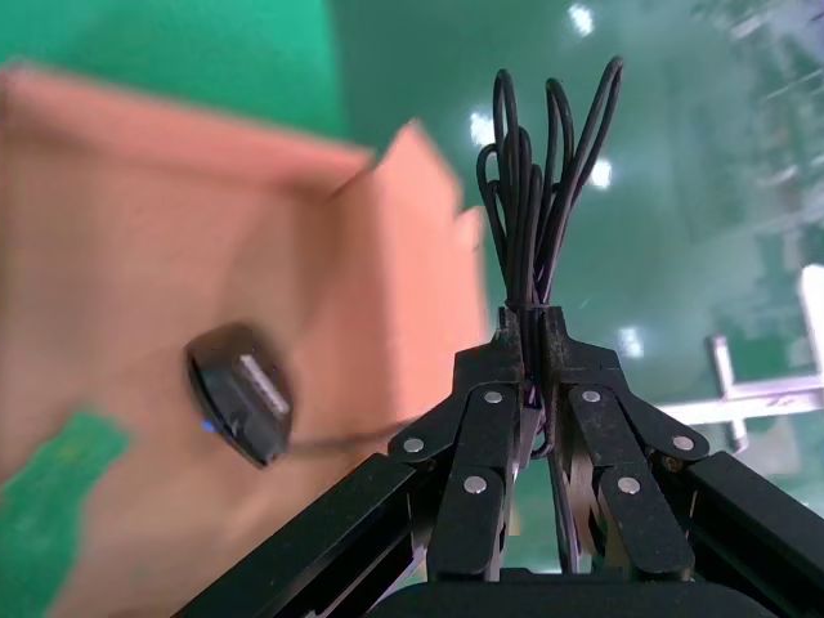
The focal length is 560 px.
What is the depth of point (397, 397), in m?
0.395
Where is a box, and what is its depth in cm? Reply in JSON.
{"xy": [111, 245], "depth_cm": 30.0}
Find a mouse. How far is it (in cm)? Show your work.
Pixel: (242, 389)
Edge pixels: (202, 411), (289, 379)
Size in pixels = sqrt((289 - 202)^2 + (411 - 379)^2) = 93 px
Physical size ≈ 5.1 cm
Depth = focal length * physical size / size in pixels = 560 * 5.1 / 93 = 30.7 cm
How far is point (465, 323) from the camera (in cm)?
47.6
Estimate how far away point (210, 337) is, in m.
0.321
